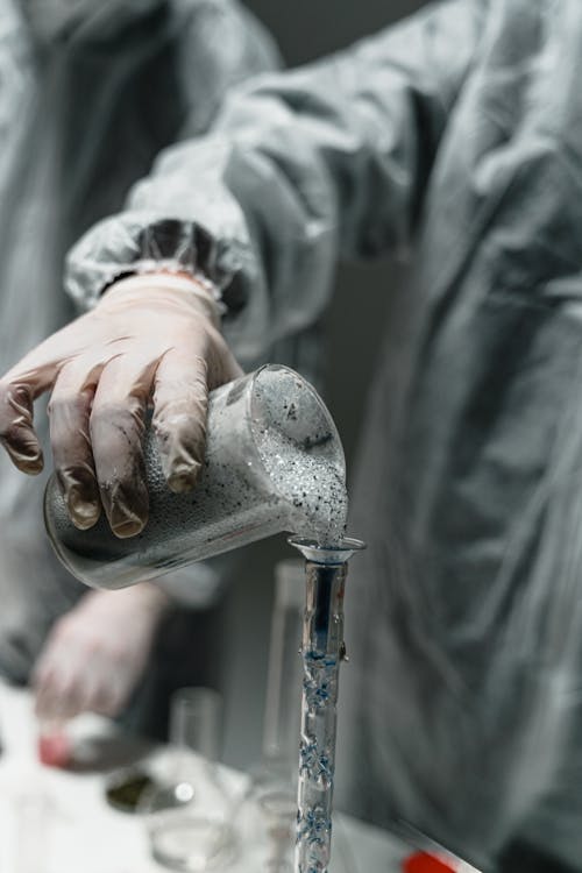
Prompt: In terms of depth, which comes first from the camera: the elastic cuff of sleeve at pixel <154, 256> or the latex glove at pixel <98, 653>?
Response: The elastic cuff of sleeve

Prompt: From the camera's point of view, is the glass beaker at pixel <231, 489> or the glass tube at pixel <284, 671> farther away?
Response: The glass tube

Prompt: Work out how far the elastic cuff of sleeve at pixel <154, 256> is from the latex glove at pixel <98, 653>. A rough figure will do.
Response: 39 centimetres

